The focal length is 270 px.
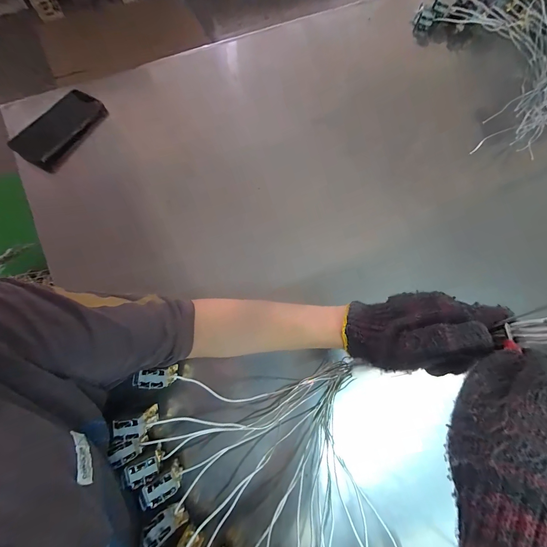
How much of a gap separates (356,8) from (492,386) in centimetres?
89.3

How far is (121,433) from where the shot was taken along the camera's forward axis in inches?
12.91

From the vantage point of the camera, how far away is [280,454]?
38.2cm

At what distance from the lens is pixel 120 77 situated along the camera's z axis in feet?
1.90

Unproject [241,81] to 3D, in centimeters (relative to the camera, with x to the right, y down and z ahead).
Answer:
(-6.8, -42.5, 59.6)

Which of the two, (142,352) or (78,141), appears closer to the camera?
(142,352)

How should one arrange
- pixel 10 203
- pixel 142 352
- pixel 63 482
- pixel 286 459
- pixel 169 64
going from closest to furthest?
pixel 63 482, pixel 142 352, pixel 286 459, pixel 169 64, pixel 10 203

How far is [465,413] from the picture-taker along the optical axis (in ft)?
0.54

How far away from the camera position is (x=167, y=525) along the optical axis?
0.31 metres

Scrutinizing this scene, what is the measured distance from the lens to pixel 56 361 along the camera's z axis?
240mm

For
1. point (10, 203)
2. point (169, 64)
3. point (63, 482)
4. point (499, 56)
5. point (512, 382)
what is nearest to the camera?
point (512, 382)

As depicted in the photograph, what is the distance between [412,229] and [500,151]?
230mm

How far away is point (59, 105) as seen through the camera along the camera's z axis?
0.54m

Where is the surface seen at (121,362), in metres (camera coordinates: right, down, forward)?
(-0.154, 0.090, 0.291)

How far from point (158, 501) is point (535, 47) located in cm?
114.9

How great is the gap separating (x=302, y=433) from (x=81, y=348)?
294mm

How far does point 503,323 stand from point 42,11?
8.307 feet

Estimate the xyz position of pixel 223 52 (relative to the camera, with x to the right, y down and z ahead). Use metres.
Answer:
(-0.110, -0.506, 0.615)

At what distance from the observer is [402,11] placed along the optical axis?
672mm

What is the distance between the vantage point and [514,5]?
2.108 ft

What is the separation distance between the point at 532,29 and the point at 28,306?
3.650ft

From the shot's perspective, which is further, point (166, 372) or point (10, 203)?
point (10, 203)

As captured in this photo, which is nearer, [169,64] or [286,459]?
[286,459]
